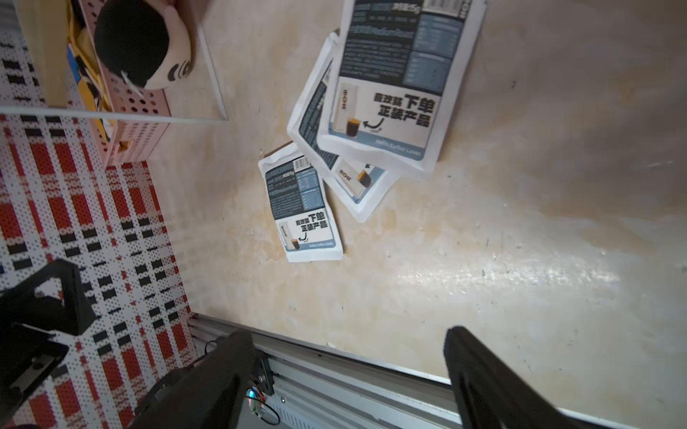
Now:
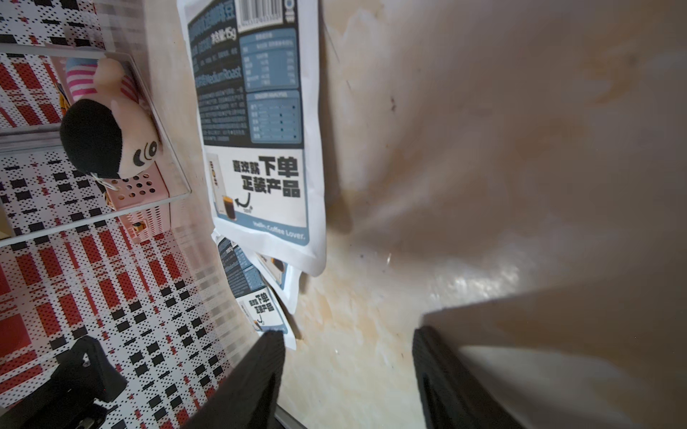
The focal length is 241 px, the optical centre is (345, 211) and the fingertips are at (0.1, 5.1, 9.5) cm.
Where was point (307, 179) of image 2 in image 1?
[437, 116]
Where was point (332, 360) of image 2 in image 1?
[379, 264]
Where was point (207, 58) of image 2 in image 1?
[380, 16]
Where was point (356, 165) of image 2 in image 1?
[471, 115]
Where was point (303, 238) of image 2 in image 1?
[419, 155]
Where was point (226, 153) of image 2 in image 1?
[370, 86]
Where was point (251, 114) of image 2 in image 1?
[410, 65]
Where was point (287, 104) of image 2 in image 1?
[441, 66]
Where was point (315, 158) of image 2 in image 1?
[447, 104]
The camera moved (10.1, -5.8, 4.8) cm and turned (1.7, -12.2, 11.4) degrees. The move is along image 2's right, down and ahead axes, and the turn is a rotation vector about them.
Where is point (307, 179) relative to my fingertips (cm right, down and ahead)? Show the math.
In image 1: (437, 116)
Lens distortion: small
Corrected for the turn = (437, 116) rotated by (-1.7, 12.2, -11.4) degrees = (477, 92)
Disparity in x = 477 - 307 = 170 px
Pixels from centre = 477 - 345 = 132 px
Depth = (focal length * move right - pixels from centre * move ahead) / disparity = (241 * 10.1 - 132 * 4.8) / 170 = (2434.1 - 633.6) / 170 = 1800.5 / 170 = 10.6 cm
Right of the camera = (x - centre x) * depth / focal length = (307 - 345) * 10.6 / 241 = -1.7 cm
Down from the camera = (y - centre y) * depth / focal length = (179 - 211) * 10.6 / 241 = -1.4 cm
Offset = (right, down, depth) - fingertips = (-1.7, -1.4, 10.6) - (0.1, 5.1, 9.5) = (-1.8, -6.5, 1.1) cm
Is that point where the fingertips would close? no
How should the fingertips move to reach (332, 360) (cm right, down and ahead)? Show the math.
In image 1: (379, 264)
Lens distortion: small
Corrected for the turn = (379, 264) rotated by (-1.7, 12.2, -11.4) degrees = (445, 261)
Disparity in x = 445 - 332 = 113 px
Pixels from centre = 445 - 345 = 100 px
Depth = (focal length * move right - pixels from centre * move ahead) / disparity = (241 * 10.1 - 100 * 4.8) / 113 = (2434.1 - 480) / 113 = 1954.1 / 113 = 17.3 cm
Right of the camera ≈ -1.0 cm
Down from the camera ≈ 10.1 cm
Offset = (right, down, depth) - fingertips = (-1.0, 10.1, 17.3) - (0.1, 5.1, 9.5) = (-1.1, 5.0, 7.8) cm
Is that point where the fingertips would close? no
